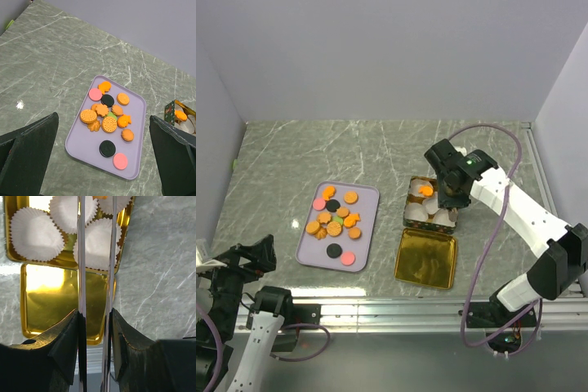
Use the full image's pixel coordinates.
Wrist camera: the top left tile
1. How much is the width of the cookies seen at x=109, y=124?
4.8 centimetres
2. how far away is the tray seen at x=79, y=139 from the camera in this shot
42.8 centimetres
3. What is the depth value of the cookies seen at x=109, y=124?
47.5 centimetres
